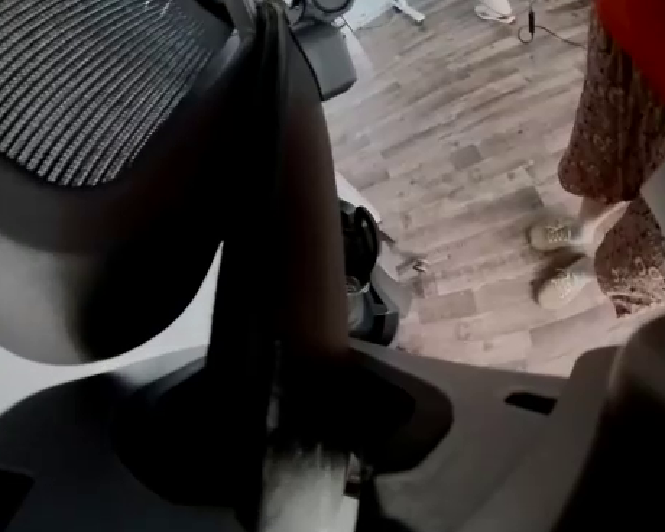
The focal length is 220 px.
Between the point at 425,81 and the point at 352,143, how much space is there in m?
0.586

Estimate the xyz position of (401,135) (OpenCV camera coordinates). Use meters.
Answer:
(0.397, -0.687, 1.061)

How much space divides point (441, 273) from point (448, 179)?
0.413 m

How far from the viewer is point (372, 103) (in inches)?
47.09

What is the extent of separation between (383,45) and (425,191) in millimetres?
1333

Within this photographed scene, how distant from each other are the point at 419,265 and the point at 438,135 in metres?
0.646

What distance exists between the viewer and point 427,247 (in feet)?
3.058

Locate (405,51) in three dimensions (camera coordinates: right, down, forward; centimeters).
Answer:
(59.0, -142.7, 109.4)

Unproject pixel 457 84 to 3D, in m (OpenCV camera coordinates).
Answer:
(0.725, -0.924, 0.899)

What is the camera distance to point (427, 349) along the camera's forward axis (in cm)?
86.5

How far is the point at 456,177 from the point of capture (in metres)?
0.891

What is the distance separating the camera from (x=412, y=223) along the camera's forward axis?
0.981 metres

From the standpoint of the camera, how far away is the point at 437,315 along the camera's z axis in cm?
86.9

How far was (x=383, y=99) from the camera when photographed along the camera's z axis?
1151 mm

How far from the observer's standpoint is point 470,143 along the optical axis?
0.863 metres

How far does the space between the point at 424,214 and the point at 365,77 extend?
116.0cm

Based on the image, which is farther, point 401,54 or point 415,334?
point 401,54

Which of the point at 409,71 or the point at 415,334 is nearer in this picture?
the point at 415,334

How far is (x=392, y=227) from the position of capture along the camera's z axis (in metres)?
1.031

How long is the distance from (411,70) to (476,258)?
3.929 feet
